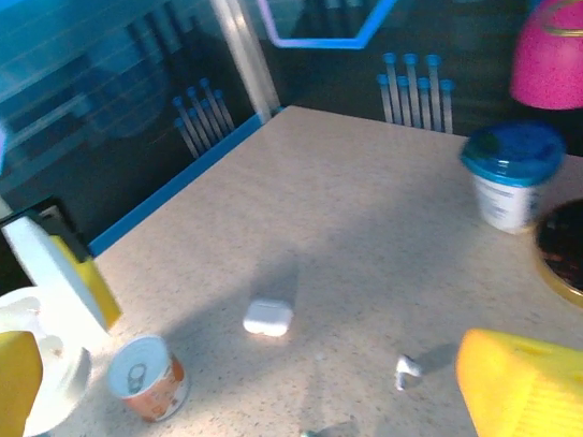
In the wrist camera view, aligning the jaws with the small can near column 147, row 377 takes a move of 4.0 inches left and 11.8 inches down.
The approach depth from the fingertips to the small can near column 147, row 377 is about 9.7 inches.
